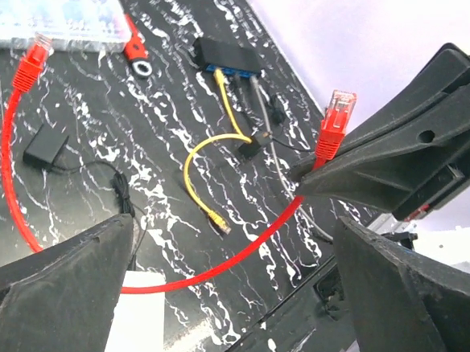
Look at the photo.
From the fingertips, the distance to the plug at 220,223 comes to 39.3 cm.
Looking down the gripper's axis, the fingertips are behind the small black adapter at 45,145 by 22.7 cm.
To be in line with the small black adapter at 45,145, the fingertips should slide 23.6 cm left.
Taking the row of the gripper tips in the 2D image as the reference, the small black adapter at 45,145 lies above it.
